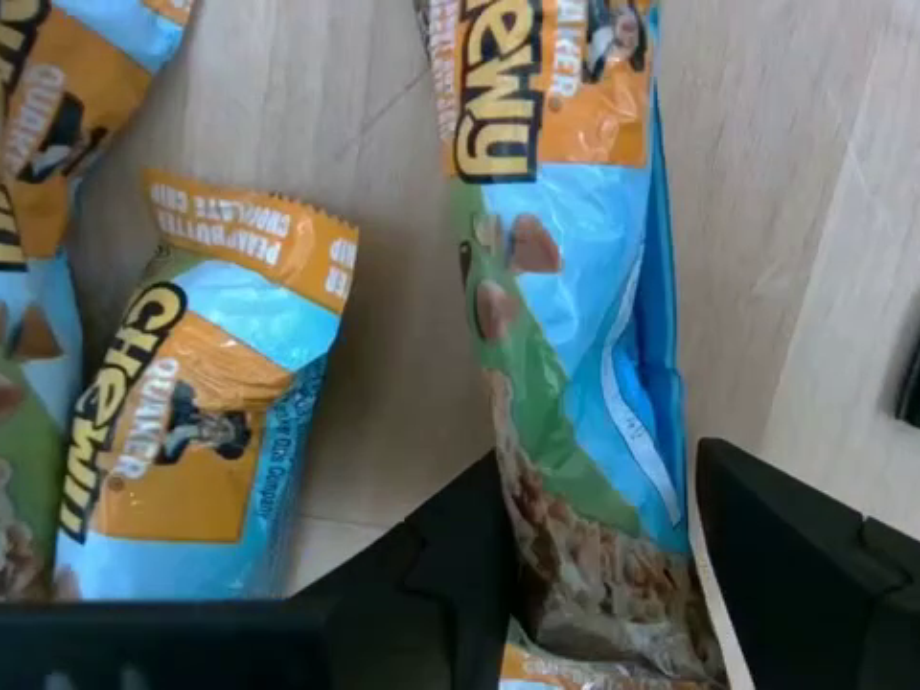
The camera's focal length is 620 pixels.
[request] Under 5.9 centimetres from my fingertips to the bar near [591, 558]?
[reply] yes
